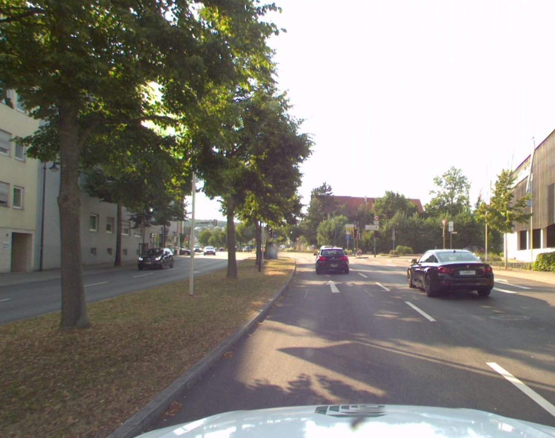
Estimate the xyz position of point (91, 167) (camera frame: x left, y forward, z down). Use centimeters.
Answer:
(340, 886, -94)

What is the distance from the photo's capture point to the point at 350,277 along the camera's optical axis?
20.2m

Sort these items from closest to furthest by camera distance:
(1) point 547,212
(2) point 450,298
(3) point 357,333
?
1. (3) point 357,333
2. (2) point 450,298
3. (1) point 547,212

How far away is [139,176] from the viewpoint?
27.1 ft

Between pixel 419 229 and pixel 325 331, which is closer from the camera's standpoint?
pixel 325 331

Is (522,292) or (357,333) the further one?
(522,292)

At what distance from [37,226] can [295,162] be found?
59.9ft

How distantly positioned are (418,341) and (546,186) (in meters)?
26.2

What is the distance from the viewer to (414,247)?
66872 mm

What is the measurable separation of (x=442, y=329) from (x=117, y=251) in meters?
36.6

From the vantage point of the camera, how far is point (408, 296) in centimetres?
1206

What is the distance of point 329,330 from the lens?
7.62 meters

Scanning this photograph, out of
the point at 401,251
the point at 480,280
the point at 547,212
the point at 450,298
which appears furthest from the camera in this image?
the point at 401,251

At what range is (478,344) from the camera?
19.9 feet

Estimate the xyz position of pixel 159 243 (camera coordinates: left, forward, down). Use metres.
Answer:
(13.56, 54.47, 3.02)

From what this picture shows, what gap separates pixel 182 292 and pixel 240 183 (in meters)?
8.62

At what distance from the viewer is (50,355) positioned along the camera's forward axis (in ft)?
19.2

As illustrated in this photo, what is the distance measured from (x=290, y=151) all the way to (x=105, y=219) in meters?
25.9

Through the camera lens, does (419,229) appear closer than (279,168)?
No

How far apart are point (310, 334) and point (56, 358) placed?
145 inches

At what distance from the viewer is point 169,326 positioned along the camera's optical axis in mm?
7580

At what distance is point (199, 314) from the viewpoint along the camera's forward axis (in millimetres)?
9106

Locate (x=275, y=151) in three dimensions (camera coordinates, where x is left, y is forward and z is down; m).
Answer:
(-0.08, 16.68, -2.50)
